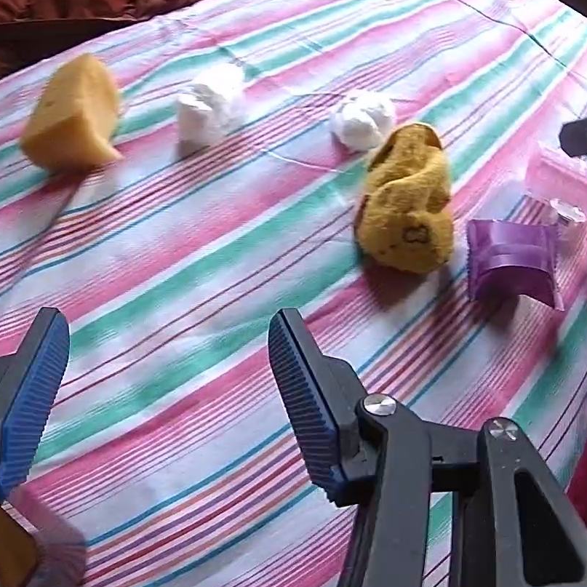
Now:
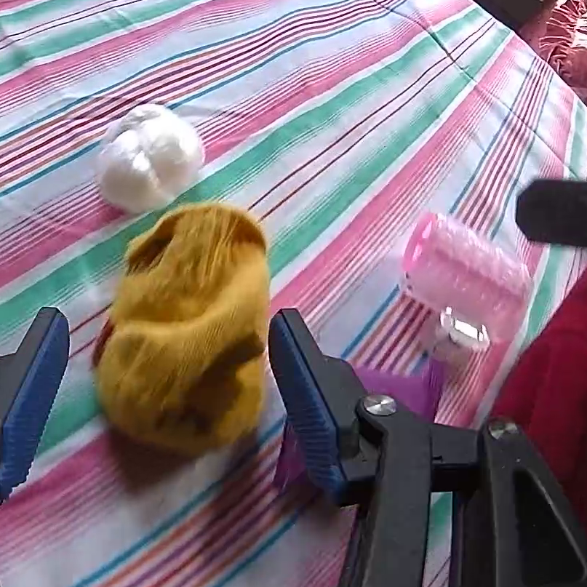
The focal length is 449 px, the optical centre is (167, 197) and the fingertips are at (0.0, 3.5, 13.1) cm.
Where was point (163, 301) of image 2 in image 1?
[398, 170]
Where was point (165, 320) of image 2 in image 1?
[401, 177]
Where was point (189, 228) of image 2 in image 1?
[405, 134]
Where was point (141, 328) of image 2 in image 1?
[390, 183]
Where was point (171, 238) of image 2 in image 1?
[395, 143]
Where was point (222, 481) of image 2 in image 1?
[436, 299]
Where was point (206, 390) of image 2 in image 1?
[429, 213]
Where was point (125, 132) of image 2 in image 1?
[350, 104]
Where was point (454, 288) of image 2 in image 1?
[559, 187]
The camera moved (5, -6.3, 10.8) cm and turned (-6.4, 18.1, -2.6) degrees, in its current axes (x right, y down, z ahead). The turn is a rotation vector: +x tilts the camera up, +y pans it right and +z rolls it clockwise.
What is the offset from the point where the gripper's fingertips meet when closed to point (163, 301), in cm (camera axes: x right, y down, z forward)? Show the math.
Match in image 1: (398, 170)
Lens distortion: significant, but it mostly cancels in the depth
Corrected for the turn = (398, 170) rotated by (6.4, -18.1, 2.6) degrees = (243, 131)
Shift in y = 131 - 301 = -170 px
Pixels from centre = 131 - 197 = -66 px
Depth = (focal length * move down - pixels from centre * move ahead) / shift = (449 * (-6.3) - (-66) * 10.8) / (-170) = (-2828.7 - (-712.8)) / (-170) = -2115.9 / (-170) = 12.4 cm
Right of the camera = (x - centre x) * depth / focal length = (163 - 167) * 12.4 / 449 = -0.1 cm
Down from the camera = (y - centre y) * depth / focal length = (301 - 197) * 12.4 / 449 = 2.9 cm
Offset = (right, down, depth) - fingertips = (-0.1, 2.9, 12.4) - (0.0, 3.5, 13.1) = (-0.1, -0.6, -0.7) cm
Between the fingers? yes
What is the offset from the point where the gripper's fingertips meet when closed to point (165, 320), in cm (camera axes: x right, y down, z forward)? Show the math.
Match in image 1: (401, 177)
Lens distortion: significant, but it mostly cancels in the depth
Corrected for the turn = (401, 177) rotated by (6.4, -18.1, 2.6) degrees = (244, 137)
Shift in y = 137 - 320 = -183 px
Pixels from centre = 137 - 197 = -60 px
Depth = (focal length * move down - pixels from centre * move ahead) / shift = (449 * (-6.3) - (-60) * 10.8) / (-183) = (-2828.7 - (-648)) / (-183) = -2180.7 / (-183) = 11.9 cm
Right of the camera = (x - centre x) * depth / focal length = (165 - 167) * 11.9 / 449 = -0.1 cm
Down from the camera = (y - centre y) * depth / focal length = (320 - 197) * 11.9 / 449 = 3.3 cm
Offset = (right, down, depth) - fingertips = (-0.1, 3.3, 11.9) - (0.0, 3.5, 13.1) = (-0.1, -0.2, -1.2) cm
Between the fingers? yes
